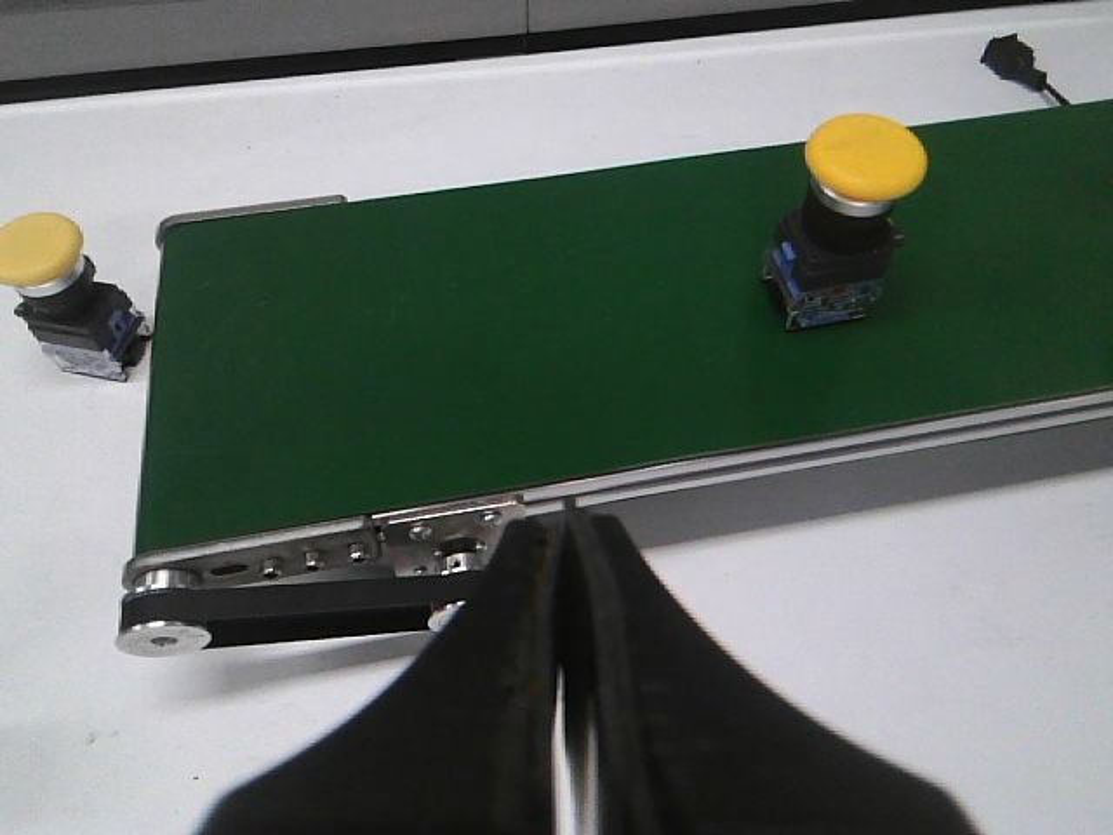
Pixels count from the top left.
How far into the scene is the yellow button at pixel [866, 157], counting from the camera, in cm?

Approx. 28.1 cm.

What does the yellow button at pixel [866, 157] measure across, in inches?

Approx. 1.5 in.

